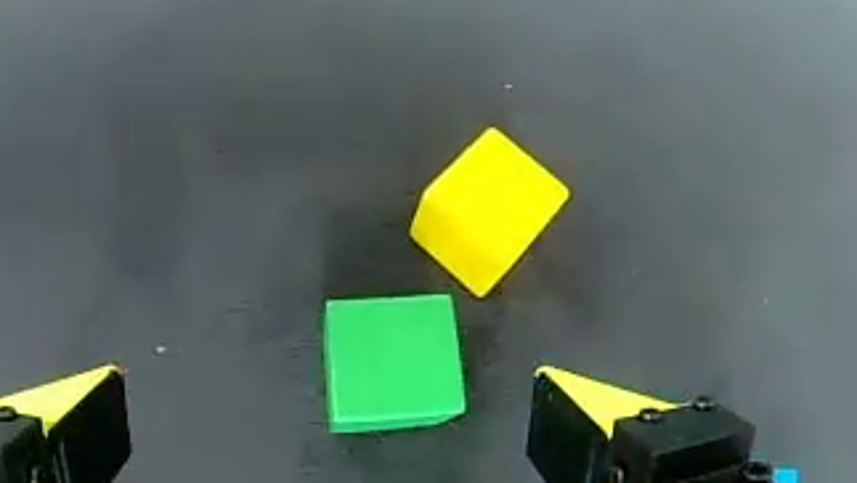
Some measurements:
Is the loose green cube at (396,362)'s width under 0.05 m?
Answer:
yep
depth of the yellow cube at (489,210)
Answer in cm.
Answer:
14.0 cm
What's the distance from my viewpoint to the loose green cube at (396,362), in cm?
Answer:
12.0 cm
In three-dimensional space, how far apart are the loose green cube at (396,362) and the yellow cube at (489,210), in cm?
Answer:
4.6 cm
